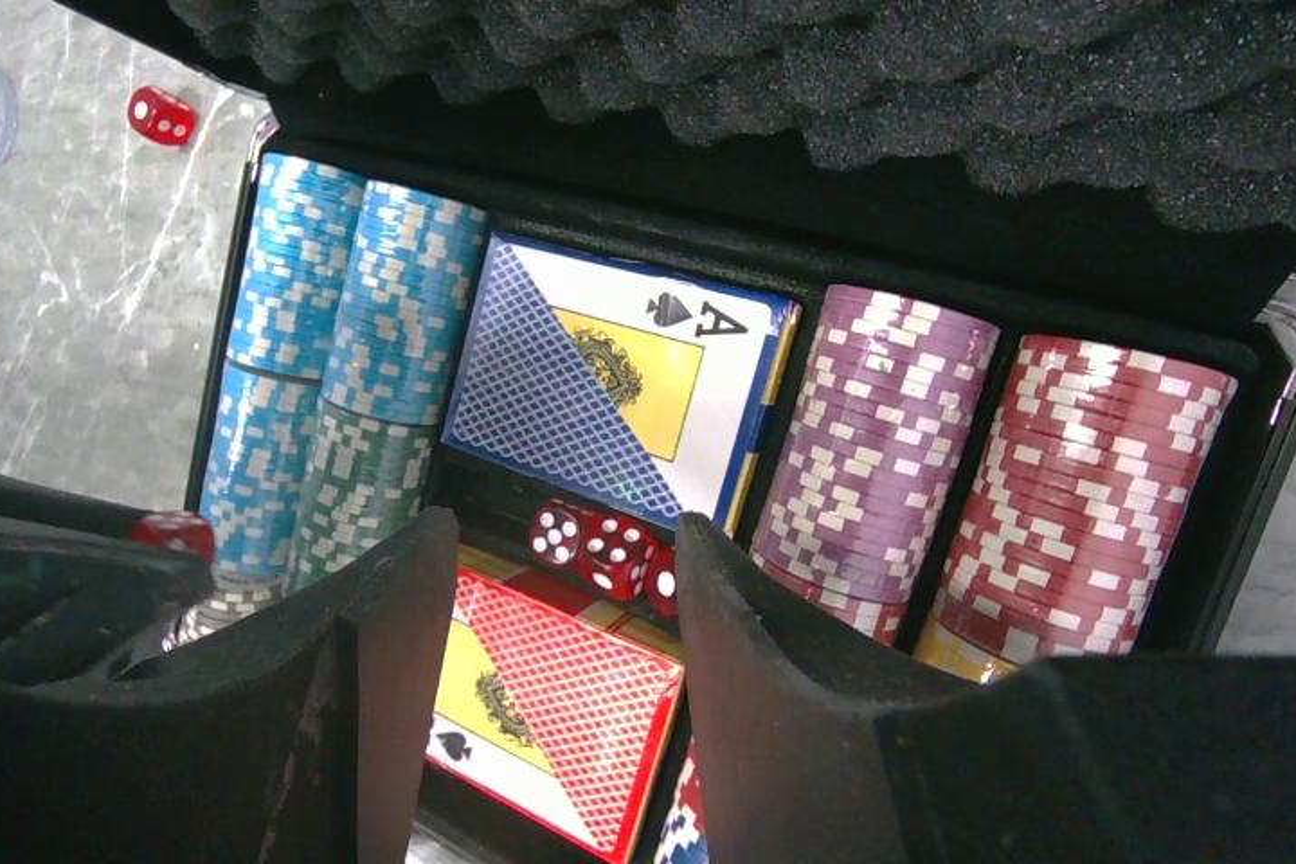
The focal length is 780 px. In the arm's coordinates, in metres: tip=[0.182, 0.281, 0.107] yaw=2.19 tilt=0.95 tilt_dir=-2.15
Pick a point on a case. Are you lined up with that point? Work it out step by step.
Case: pixel (1057, 260)
Where the gripper would land if lowered vertically: (680, 496)
Offset right in the image ≈ 0.085 m
Offset up in the image ≈ 0.054 m
Image right, in the arm's axes = (cos(yaw), sin(yaw)) = (cos(2.19), sin(2.19)) = (-0.580, 0.814)
Image up, in the arm's axes = (-sin(yaw), cos(yaw)) = (-0.814, -0.580)
Move = offset right × image right + offset up × image up = 0.085 × (-0.580, 0.814) + 0.054 × (-0.814, -0.580) = (-0.093, 0.038) m
Target = tip + move = (0.182, 0.281) + (-0.093, 0.038) = (0.089, 0.319) m
Length of the move = √((-0.093)² + 0.038²) = 0.100 m
Lined up (within 0.02 m)? 0.100 ≥ 0.02, so no
